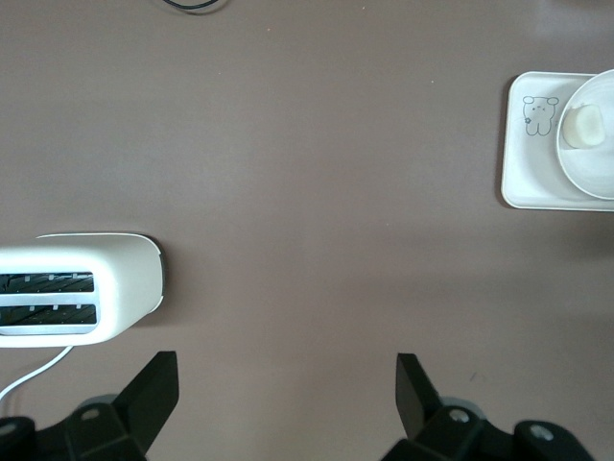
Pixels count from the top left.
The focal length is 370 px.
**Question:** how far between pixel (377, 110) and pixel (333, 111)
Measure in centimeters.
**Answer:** ~7.2 centimetres.

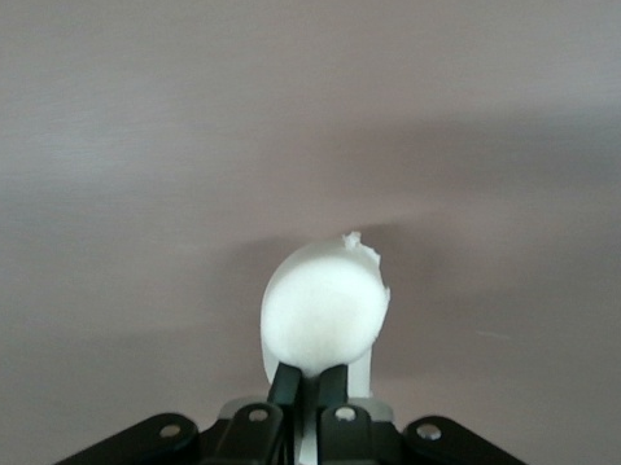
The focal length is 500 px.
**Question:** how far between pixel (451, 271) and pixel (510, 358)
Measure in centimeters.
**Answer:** ~4.4 centimetres.

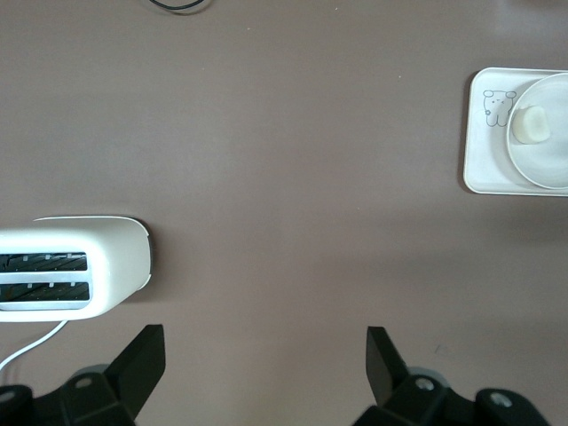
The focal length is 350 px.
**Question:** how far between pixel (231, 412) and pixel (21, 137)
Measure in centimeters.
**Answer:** ~62.6 centimetres.

